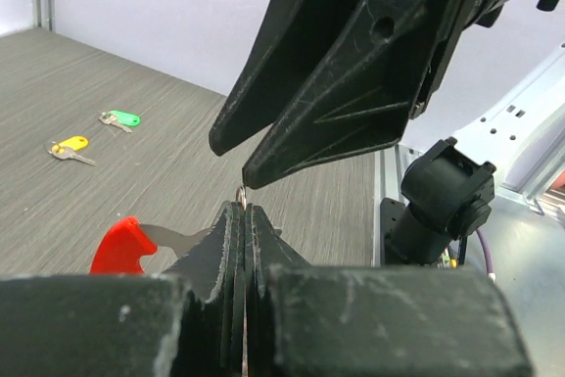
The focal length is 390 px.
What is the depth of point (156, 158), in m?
0.514
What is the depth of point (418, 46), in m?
0.149
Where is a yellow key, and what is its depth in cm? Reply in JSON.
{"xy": [76, 143], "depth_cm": 49.2}
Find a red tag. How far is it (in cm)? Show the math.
Location: (124, 244)
Edges: (103, 240), (139, 260)
Span in pixels = sqrt((139 - 103)**2 + (260 - 240)**2) = 41 px
Real span ~ 1.9 cm
Depth = focal length * real span / span in pixels = 390 * 1.9 / 41 = 18.1 cm
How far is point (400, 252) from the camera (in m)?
0.462
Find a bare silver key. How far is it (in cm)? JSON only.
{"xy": [107, 117], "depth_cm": 55.7}
